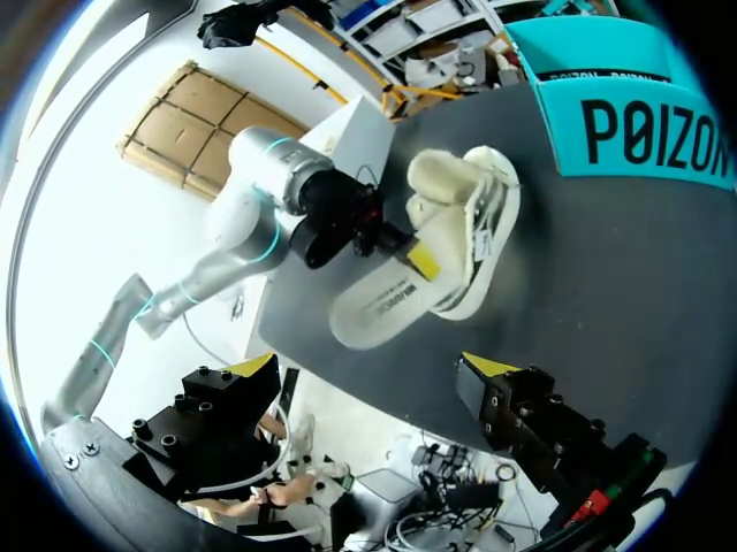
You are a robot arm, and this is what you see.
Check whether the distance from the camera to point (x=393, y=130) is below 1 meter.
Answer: yes
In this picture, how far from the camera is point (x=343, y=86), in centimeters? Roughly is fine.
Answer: Point (x=343, y=86) sits about 177 centimeters away.
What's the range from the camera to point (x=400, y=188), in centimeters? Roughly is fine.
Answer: 48 centimeters.
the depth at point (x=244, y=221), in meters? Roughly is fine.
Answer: Roughly 0.31 meters from the viewpoint.
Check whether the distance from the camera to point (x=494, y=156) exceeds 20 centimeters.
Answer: yes
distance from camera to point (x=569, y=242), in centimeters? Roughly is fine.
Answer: Point (x=569, y=242) sits about 22 centimeters away.
